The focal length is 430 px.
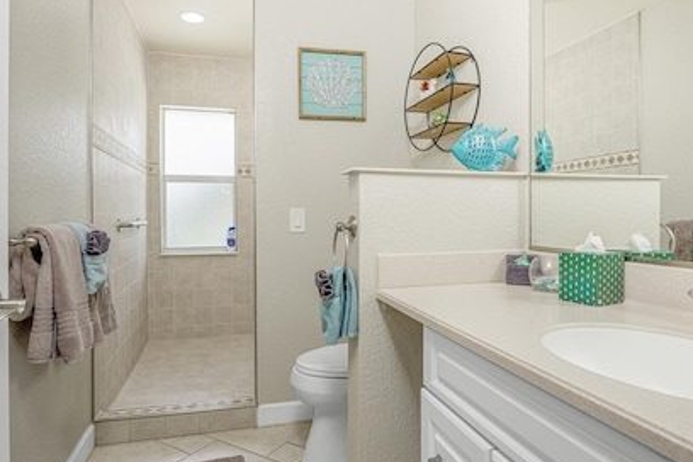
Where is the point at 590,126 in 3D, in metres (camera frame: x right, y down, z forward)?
(0.74, -0.32, 1.32)

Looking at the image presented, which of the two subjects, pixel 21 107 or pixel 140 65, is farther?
pixel 140 65

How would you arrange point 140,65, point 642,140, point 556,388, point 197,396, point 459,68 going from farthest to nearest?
point 140,65 → point 197,396 → point 459,68 → point 642,140 → point 556,388

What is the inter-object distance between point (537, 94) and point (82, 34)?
6.25 feet

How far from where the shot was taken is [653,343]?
888 millimetres

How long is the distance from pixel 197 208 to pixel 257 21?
1970mm

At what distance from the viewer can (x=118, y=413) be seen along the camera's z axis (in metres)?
2.14

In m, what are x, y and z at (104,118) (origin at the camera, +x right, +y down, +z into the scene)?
(-1.27, -0.59, 2.22)

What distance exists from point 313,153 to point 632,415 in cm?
194

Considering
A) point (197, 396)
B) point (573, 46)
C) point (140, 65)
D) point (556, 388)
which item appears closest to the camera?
point (556, 388)

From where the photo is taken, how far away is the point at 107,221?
2.27 m

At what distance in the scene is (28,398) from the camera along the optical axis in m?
1.39

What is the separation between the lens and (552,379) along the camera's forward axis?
618mm

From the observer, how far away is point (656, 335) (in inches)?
34.9

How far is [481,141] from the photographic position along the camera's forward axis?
1616mm

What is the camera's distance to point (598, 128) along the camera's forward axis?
1293mm

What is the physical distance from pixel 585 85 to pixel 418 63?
115 cm

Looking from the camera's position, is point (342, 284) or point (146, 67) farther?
point (146, 67)

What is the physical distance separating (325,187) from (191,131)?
6.37ft

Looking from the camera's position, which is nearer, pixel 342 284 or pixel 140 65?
pixel 342 284

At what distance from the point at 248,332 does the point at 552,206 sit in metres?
2.94

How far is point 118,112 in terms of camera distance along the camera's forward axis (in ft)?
8.22

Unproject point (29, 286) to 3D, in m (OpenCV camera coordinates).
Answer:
(-0.93, 0.16, 1.26)
